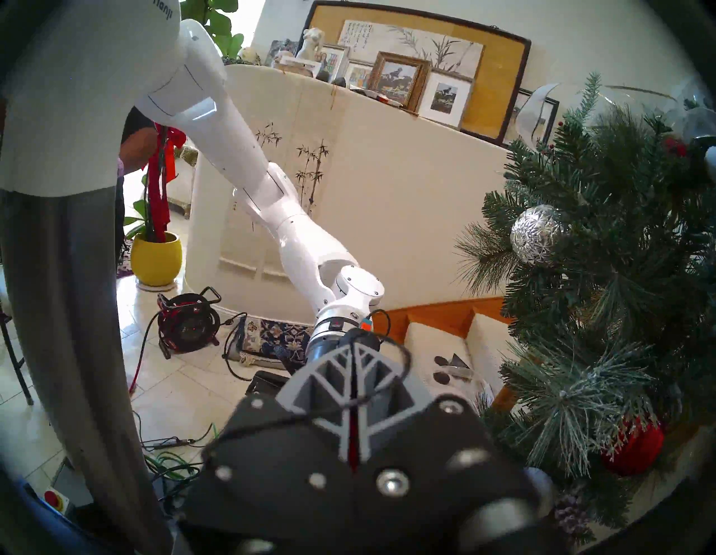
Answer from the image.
Operator: Depth of the garland at x=604, y=294 from the viewer (inches)? Just the number.
Robot: 7.5
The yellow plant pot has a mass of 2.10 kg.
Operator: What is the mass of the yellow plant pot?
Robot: The yellow plant pot has a mass of 2.10 kg.
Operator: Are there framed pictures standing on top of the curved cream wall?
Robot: Yes, several framed pictures stand along the top of the wall.
Operator: I need to know if the spot at x=377, y=250 is closer than 30 inches to the camera. (yes/no)
Robot: No
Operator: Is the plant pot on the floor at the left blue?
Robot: No, the plant pot is yellow.
Operator: Please estimate how far the spot at x=377, y=250 lies from the garland at x=604, y=294. I need it in inches. Just the number.
Robot: 57.2
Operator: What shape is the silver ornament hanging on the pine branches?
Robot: Round, like a ball
